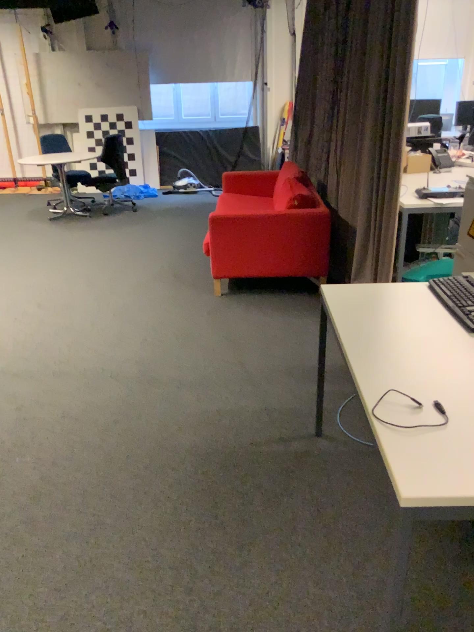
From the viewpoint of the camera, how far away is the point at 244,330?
3.41 meters

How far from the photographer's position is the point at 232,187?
477cm

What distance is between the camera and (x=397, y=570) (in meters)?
1.10

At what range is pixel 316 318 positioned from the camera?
3520 millimetres

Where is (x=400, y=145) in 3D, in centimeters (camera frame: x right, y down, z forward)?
(93, -92, 295)

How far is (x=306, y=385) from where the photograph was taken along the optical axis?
2.79 m

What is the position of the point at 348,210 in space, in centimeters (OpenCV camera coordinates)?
(82, -73, 383)

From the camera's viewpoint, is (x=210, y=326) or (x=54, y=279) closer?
(x=210, y=326)

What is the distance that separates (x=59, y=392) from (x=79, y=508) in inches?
35.6

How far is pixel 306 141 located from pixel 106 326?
83.5 inches

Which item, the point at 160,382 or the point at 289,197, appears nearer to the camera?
the point at 160,382

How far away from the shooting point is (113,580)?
1704 mm

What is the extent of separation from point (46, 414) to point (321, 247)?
227cm

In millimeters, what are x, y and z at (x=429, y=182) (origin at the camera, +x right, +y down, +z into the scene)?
(1421, -928, 3838)

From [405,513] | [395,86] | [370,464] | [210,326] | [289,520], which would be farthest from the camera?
[210,326]

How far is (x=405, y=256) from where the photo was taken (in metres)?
4.10

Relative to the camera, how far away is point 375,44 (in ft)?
11.0

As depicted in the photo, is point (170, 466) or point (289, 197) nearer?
point (170, 466)

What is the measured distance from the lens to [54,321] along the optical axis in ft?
11.9

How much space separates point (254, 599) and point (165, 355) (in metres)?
1.69

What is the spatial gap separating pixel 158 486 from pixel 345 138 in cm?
277

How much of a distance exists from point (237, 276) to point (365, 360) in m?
2.52

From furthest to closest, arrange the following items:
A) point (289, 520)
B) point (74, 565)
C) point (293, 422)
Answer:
point (293, 422) > point (289, 520) > point (74, 565)
